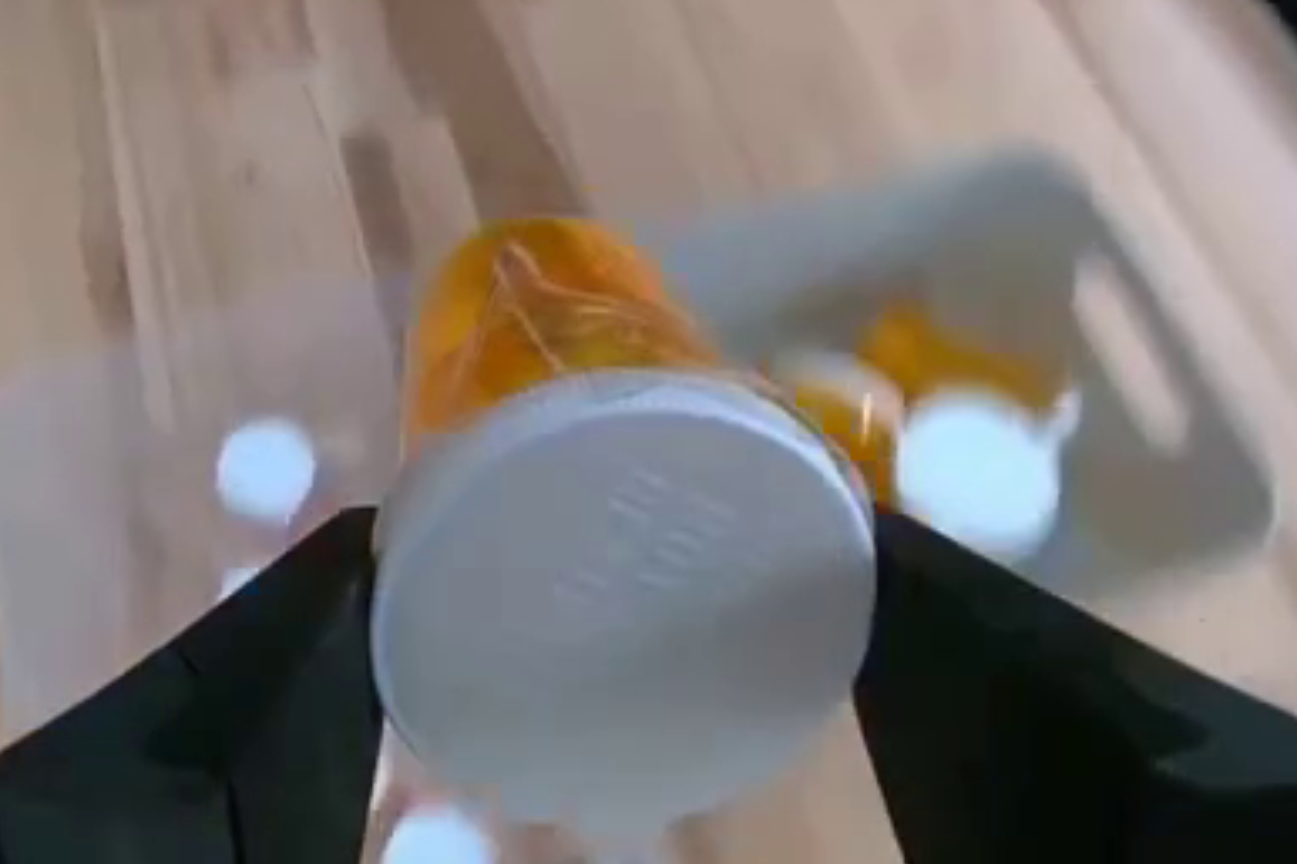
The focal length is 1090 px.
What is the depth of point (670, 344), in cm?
9.9
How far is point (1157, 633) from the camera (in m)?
0.350
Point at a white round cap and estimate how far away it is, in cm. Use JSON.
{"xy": [976, 445], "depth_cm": 30.6}
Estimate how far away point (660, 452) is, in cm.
8.7
